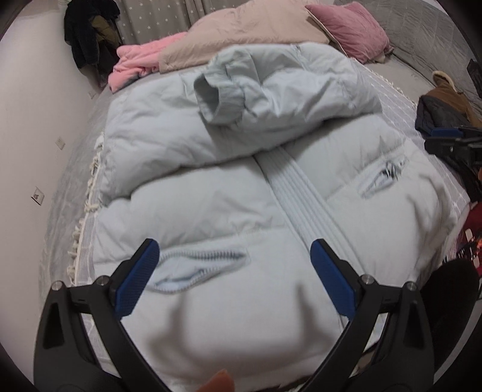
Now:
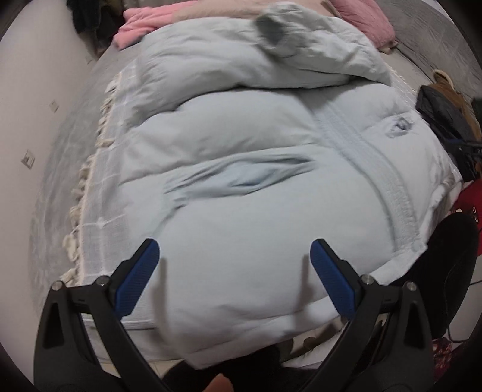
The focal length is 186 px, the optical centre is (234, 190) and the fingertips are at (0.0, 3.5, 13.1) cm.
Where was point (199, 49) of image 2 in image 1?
[142, 133]
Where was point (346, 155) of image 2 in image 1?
[301, 234]
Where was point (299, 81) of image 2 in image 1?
[250, 148]
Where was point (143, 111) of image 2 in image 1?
[107, 195]
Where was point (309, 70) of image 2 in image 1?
[261, 132]
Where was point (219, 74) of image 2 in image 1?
[158, 162]
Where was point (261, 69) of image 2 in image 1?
[201, 146]
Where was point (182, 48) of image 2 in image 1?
[129, 131]
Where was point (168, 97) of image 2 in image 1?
[121, 187]
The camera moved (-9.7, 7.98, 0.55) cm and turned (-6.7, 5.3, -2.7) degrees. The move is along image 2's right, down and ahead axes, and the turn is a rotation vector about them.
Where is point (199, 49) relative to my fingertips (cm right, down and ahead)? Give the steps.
Same point in image 1: (142, 133)
Lens distortion: too large to triangulate
Estimated depth ≈ 20.1 cm
Right of the camera ≈ -4.9 cm
Down from the camera ≈ -19.6 cm
From the fingertips = (right, down, depth) - fingertips = (-4.9, -19.6, 20.1) - (0.0, 3.5, 13.1) = (-4.9, -23.1, 7.0) cm
Is that point where the fingertips would close? no
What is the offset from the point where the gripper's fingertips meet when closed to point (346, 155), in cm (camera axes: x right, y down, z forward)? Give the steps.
Same point in image 1: (301, 234)
Lens distortion: too large to triangulate
Estimated depth ≈ 20.3 cm
Right of the camera ≈ 14.2 cm
Down from the camera ≈ -4.5 cm
From the fingertips = (right, down, depth) - fingertips = (14.2, -4.5, 20.3) - (0.0, 3.5, 13.1) = (14.2, -8.0, 7.2) cm
Is that point where the fingertips would close? no
